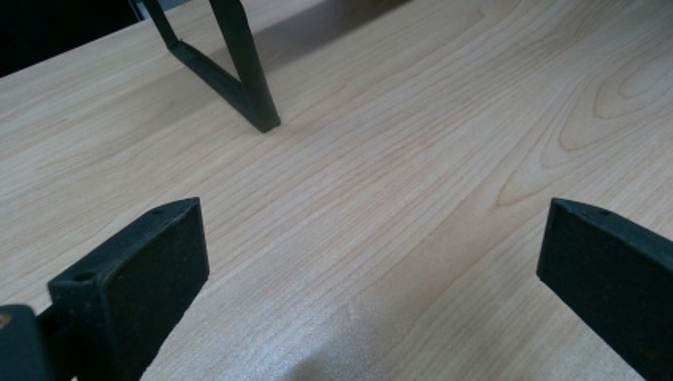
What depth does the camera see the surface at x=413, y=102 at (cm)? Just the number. 19.4
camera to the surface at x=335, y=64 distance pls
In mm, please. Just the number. 243
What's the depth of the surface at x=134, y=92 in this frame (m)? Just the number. 0.275
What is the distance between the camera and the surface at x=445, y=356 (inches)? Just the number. 4.1
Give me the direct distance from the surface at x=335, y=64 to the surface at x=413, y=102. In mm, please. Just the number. 77
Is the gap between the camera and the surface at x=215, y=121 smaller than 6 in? Nope.
